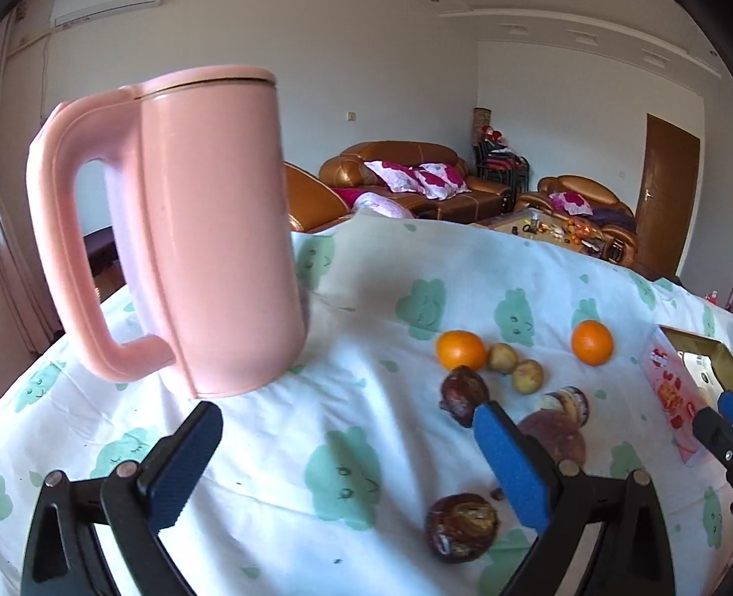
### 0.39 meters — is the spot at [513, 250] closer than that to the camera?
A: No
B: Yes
B

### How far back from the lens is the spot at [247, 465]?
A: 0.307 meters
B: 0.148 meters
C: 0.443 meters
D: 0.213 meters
B

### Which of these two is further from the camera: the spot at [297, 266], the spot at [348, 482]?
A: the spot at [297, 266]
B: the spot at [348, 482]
A

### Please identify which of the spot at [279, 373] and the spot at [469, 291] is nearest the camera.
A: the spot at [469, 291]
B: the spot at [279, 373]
B

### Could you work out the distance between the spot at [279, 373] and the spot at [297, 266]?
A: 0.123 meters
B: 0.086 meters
A

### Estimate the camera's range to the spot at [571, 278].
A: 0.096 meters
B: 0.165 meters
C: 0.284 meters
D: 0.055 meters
C

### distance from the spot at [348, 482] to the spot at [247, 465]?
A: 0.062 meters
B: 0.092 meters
A

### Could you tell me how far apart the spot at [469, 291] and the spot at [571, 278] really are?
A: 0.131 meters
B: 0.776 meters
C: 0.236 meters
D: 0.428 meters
A

